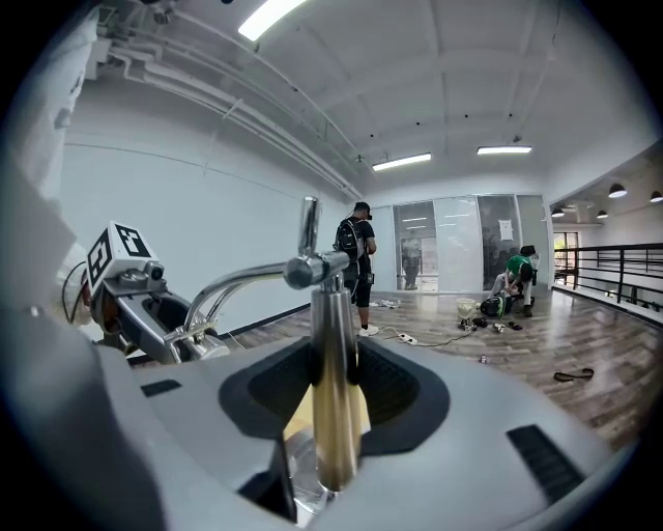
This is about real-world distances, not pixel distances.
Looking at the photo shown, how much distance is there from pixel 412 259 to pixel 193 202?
184.82 inches

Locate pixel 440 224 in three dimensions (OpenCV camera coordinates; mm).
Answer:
(2807, -951, 3529)

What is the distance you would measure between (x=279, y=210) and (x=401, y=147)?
3.419m

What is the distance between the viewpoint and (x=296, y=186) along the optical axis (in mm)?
3047

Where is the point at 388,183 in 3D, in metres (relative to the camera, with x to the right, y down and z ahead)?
(1.661, -2.303, 4.179)

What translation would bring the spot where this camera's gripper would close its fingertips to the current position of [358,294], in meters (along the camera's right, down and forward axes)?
(0.307, 0.321, 1.633)

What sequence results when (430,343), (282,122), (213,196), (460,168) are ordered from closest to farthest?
1. (430,343)
2. (213,196)
3. (282,122)
4. (460,168)

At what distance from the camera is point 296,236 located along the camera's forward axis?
9.907 feet

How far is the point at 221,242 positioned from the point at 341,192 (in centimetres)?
369.1

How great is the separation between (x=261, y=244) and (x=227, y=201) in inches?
32.53

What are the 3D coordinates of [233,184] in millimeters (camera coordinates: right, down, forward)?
(-1455, -1133, 1936)

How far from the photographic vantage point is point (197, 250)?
157.3cm

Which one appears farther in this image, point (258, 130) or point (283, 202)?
point (283, 202)

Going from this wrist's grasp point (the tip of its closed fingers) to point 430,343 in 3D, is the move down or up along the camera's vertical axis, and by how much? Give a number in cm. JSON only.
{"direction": "down", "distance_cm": 86.9}

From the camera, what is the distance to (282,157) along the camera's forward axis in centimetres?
269.4

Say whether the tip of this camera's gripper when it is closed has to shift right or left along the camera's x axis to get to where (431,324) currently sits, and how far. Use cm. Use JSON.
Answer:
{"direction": "right", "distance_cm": 143.1}

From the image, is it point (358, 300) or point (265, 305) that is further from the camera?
point (265, 305)

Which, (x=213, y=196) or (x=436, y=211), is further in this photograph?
(x=436, y=211)

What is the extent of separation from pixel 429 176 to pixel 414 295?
10.539ft

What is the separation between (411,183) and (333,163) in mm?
2241

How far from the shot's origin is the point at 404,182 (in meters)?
3.939

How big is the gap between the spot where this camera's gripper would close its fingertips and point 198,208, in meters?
2.326

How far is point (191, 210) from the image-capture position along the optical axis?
1475 mm

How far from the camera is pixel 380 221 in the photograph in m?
4.385

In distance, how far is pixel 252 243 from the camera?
2.241 metres

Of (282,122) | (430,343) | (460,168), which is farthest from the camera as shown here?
(460,168)

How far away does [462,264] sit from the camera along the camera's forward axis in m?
3.246
